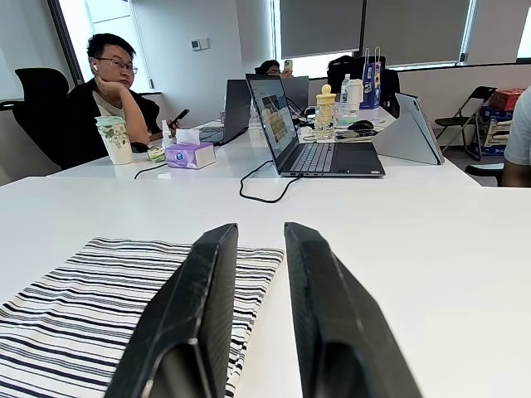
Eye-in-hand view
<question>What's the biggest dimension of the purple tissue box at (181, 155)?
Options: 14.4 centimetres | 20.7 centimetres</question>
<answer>14.4 centimetres</answer>
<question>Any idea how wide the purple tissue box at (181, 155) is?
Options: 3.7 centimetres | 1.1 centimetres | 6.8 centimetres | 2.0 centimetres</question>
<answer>6.8 centimetres</answer>
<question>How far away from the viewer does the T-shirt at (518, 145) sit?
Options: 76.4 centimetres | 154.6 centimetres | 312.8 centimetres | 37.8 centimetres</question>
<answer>76.4 centimetres</answer>
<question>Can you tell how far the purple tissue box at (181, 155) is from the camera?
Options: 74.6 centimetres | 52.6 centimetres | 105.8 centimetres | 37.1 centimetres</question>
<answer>74.6 centimetres</answer>
